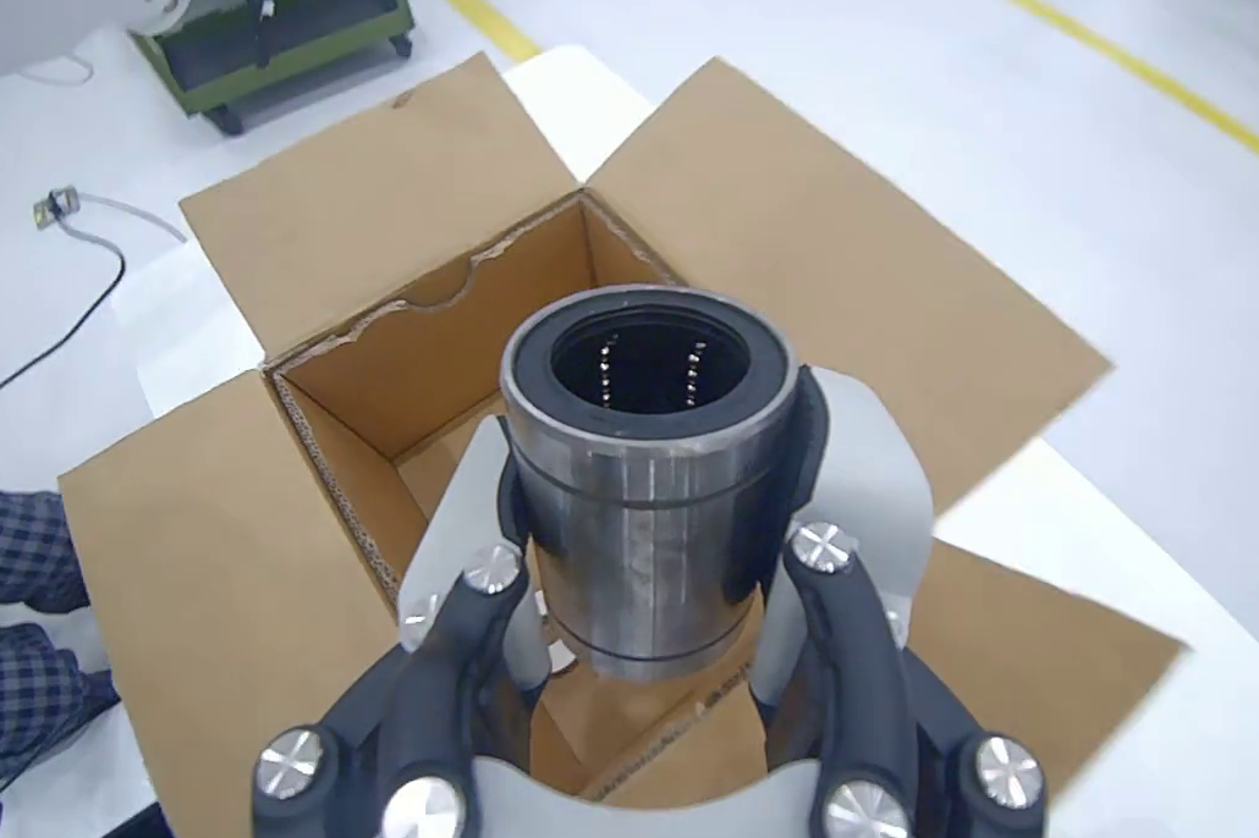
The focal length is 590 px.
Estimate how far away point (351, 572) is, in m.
0.290
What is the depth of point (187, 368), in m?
0.525
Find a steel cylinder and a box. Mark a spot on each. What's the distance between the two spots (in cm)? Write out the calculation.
Steel cylinder: pixel (637, 479), depth ≈ 8.9 cm
Box: pixel (246, 538), depth ≈ 29.4 cm
Gap in the image plane ≈ 21.4 cm
Depth gap = 29.4 - 8.9 = 20.5 cm
Total distance = √(gap in the image plane² + depth gap²) = √(21.4² + 20.5²) = 29.6 cm
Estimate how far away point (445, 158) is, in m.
0.386
